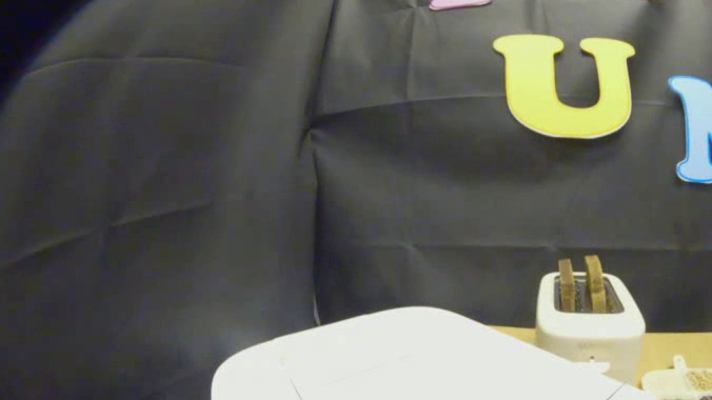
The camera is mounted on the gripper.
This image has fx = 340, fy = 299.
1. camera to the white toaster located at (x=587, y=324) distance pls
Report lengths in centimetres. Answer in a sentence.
From where the picture was taken, the white toaster located at (x=587, y=324) is about 27.4 centimetres away.
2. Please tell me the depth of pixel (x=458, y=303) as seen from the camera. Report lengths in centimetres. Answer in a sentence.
The depth of pixel (x=458, y=303) is 73.6 centimetres.
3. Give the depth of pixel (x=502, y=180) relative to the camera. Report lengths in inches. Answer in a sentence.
From where the picture was taken, pixel (x=502, y=180) is about 26.9 inches away.
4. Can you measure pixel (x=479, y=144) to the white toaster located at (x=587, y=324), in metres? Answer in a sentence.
Between pixel (x=479, y=144) and the white toaster located at (x=587, y=324), the distance is 0.533 metres.
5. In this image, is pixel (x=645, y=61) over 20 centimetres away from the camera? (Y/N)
Y
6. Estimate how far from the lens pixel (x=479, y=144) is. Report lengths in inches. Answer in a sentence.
Seen from the camera, pixel (x=479, y=144) lies at a depth of 28.2 inches.
